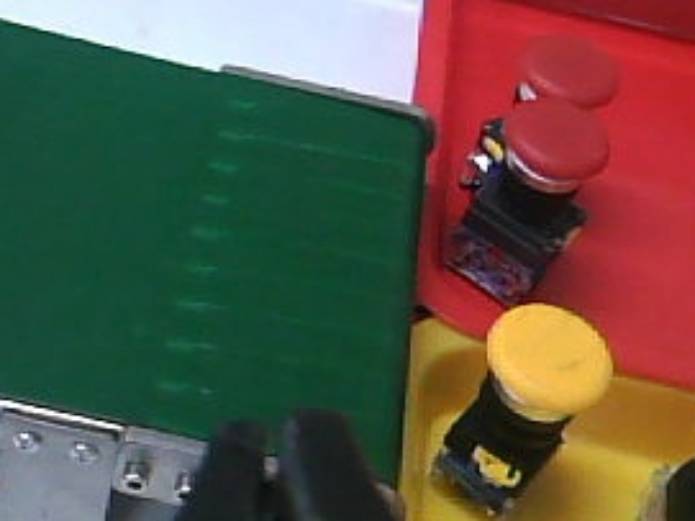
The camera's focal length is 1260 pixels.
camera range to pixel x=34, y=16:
54.0 cm
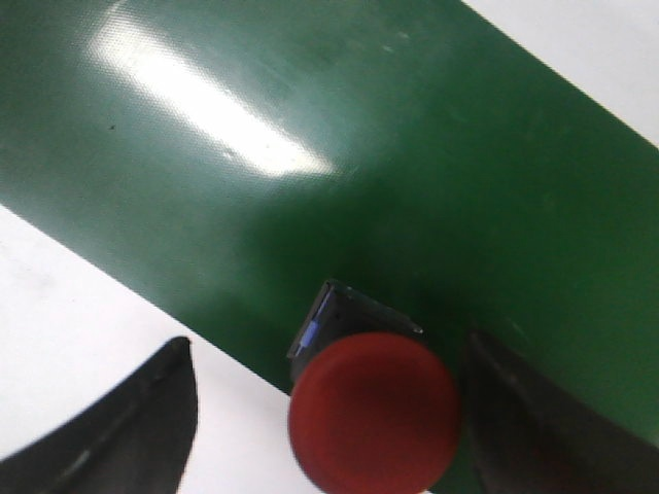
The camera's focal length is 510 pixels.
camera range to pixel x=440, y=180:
17.9 cm
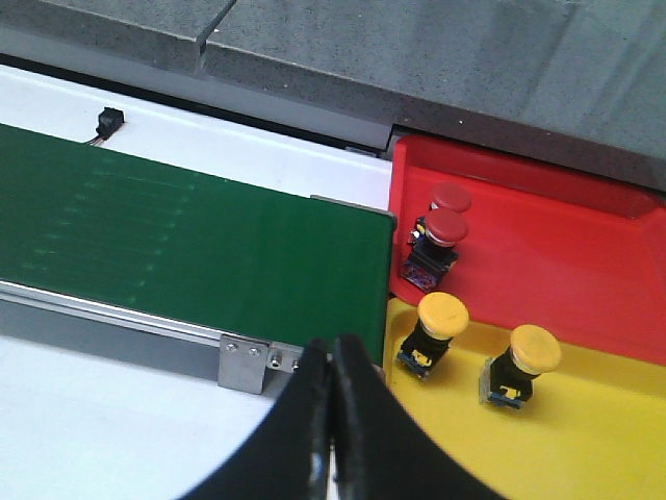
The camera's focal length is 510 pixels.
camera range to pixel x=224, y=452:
35.5 cm
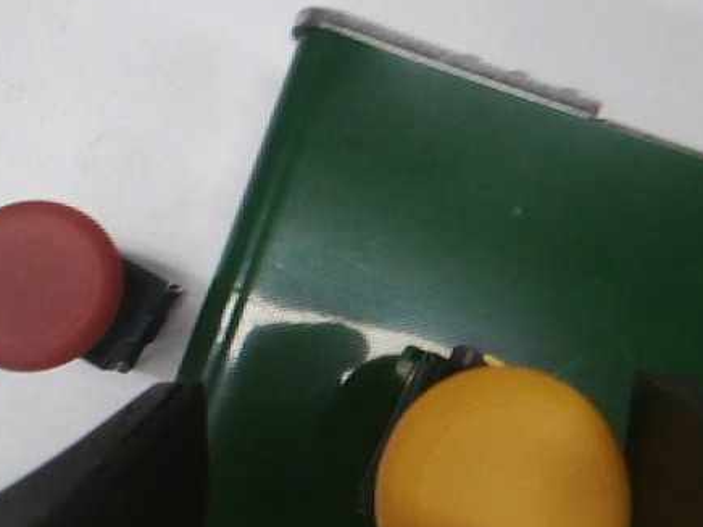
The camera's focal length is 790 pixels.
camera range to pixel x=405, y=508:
10.9 cm
